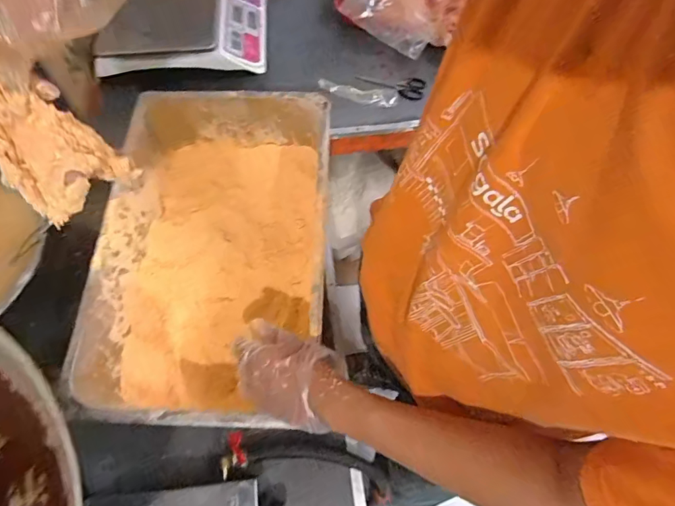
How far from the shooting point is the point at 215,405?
668 mm

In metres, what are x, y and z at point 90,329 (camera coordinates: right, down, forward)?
(-0.338, 0.105, 0.617)

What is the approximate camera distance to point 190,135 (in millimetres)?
824

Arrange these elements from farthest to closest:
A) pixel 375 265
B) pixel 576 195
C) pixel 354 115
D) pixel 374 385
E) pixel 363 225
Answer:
pixel 374 385 > pixel 363 225 > pixel 354 115 > pixel 375 265 > pixel 576 195

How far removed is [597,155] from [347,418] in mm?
360

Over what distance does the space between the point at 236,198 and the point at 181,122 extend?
0.527ft

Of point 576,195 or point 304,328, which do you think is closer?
point 576,195

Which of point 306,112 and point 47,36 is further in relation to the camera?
point 306,112

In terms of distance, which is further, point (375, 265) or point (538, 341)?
point (375, 265)

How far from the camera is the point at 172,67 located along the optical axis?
2.947 ft

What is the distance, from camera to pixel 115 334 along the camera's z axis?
26.35 inches

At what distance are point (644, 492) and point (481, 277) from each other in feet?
0.565

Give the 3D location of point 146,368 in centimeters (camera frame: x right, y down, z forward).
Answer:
(-29.5, 17.9, 69.7)

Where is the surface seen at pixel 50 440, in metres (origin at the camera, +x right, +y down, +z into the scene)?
(-0.291, 0.190, 0.456)

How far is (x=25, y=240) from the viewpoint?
0.674 meters

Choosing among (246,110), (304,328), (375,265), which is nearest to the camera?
(375,265)

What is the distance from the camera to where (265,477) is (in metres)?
0.656

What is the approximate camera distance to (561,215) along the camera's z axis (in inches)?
10.29

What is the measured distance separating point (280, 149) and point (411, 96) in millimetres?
317

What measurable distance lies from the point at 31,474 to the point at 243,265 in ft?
1.332

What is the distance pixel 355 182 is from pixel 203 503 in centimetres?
91.5

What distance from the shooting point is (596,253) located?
24.4 centimetres

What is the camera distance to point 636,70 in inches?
7.99
